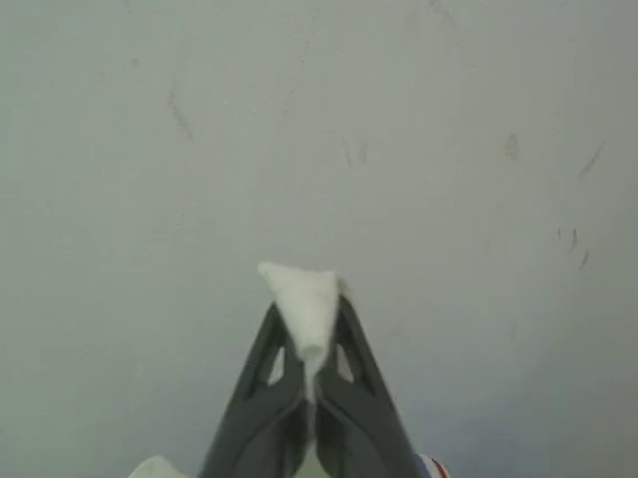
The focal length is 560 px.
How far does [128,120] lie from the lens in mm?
298

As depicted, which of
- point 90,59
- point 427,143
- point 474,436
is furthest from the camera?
point 474,436

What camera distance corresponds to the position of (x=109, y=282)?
336 millimetres

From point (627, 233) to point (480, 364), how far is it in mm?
143

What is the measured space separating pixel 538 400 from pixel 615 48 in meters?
0.27

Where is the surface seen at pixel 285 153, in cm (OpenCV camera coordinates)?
(-2.0, -4.9, 32.3)

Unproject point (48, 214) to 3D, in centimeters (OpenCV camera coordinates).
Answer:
(-14.9, -1.3, 31.1)

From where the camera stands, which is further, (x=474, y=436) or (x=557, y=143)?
(x=474, y=436)

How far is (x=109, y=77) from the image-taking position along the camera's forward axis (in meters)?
0.29

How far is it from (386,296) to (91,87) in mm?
220

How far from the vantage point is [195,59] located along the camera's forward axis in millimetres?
292

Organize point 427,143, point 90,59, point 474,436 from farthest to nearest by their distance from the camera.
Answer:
point 474,436 → point 427,143 → point 90,59

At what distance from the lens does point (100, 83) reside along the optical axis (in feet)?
0.94

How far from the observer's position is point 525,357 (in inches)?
16.90

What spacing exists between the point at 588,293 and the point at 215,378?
0.28 metres

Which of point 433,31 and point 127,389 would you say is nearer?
point 433,31

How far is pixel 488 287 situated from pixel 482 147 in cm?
10.4

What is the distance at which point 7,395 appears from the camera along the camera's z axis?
0.35 m

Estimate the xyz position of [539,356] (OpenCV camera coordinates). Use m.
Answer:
(0.169, 0.091, 0.432)

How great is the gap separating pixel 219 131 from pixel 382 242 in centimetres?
12.5

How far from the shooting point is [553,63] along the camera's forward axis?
0.33 m

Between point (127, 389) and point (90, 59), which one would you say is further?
point (127, 389)

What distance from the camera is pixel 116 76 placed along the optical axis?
0.29 meters
